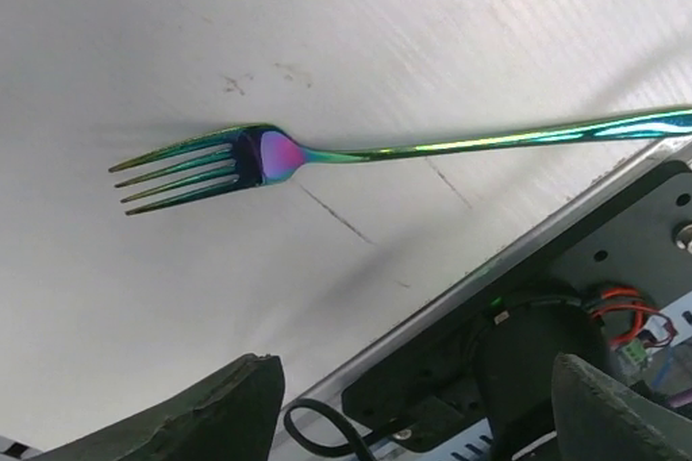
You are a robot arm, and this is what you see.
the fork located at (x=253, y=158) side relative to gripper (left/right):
left
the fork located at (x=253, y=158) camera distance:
20.5 cm
